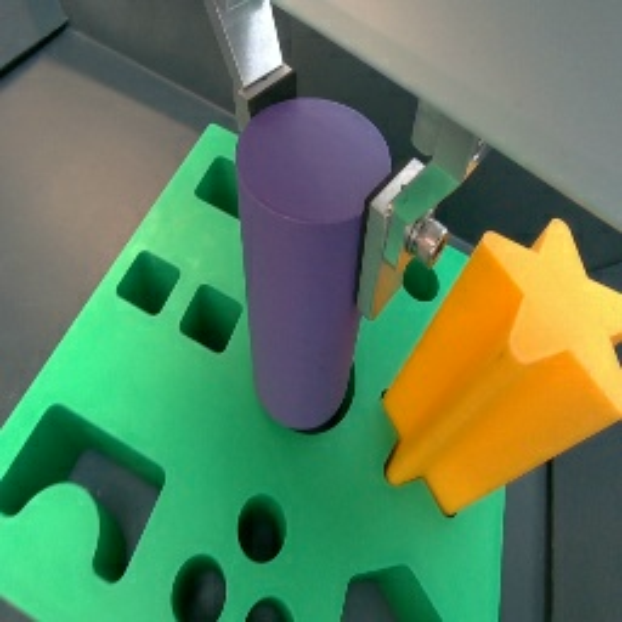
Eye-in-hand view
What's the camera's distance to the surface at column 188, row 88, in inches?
Maybe 14.1 in.
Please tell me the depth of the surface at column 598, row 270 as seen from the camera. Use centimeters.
Around 30.4 cm.
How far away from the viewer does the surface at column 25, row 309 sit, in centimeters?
24.5 cm, roughly.
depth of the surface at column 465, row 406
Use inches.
5.0 in.
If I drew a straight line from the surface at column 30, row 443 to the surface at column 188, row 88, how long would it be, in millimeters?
Close to 278 mm.
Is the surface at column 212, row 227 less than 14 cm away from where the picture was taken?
Nope.
